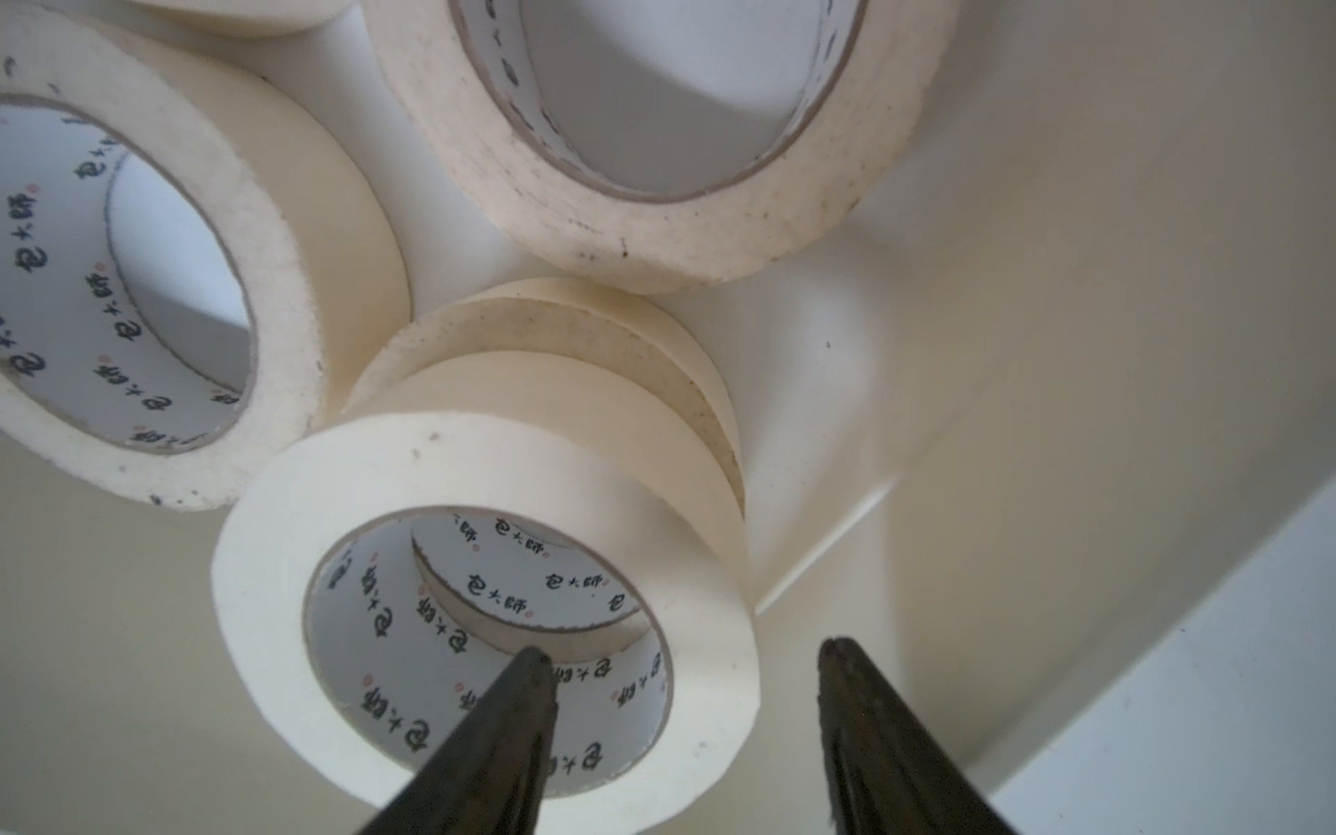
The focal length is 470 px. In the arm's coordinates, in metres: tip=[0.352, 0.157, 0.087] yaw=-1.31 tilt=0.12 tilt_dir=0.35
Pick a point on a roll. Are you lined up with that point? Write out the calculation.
Roll: at (122, 111)
Going straight down, the gripper lands at: (676, 663)
Offset right in the image ≈ -0.119 m
Offset up in the image ≈ 0.101 m
Image right, in the arm's axes = (cos(yaw), sin(yaw)) = (cos(-1.31), sin(-1.31)) = (0.258, -0.966)
Image up, in the arm's axes = (-sin(yaw), cos(yaw)) = (0.966, 0.258)
Move = offset right × image right + offset up × image up = -0.119 × (0.258, -0.966) + 0.101 × (0.966, 0.258) = (0.067, 0.141) m
New position = tip + move = (0.352, 0.157) + (0.067, 0.141) = (0.419, 0.298) m
Length of the move = √(0.067² + 0.141²) = 0.156 m
Lined up (within 0.02 m)? 0.156 ≥ 0.02, so no
